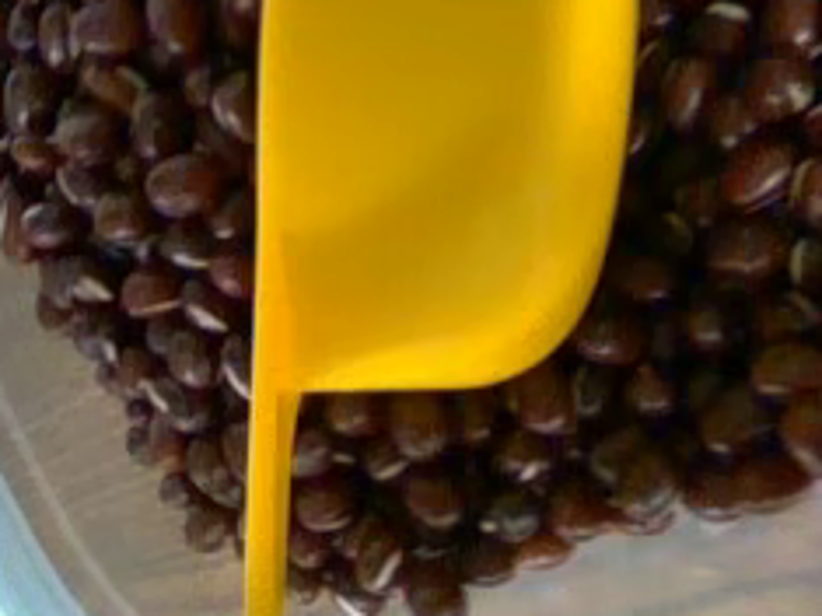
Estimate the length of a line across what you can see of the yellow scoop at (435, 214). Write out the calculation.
Actual span ≈ 2.9 cm
Endpoints: (261, 206), (606, 223)
Span in the image = √((606 - 261)² + (223 - 206)²) = 345 px
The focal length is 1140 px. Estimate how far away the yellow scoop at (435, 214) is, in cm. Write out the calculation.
Distance from the camera = focal length × actual span / span in the image = 1140 × 2.9 / 345 = 9.6 cm
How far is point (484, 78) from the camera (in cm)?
9.5
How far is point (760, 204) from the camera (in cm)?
9.8
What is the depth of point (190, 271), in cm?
12.6
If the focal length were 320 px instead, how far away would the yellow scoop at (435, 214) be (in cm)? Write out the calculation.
Distance from the camera = focal length × actual span / span in the image = 320 × 2.9 / 345 = 2.7 cm
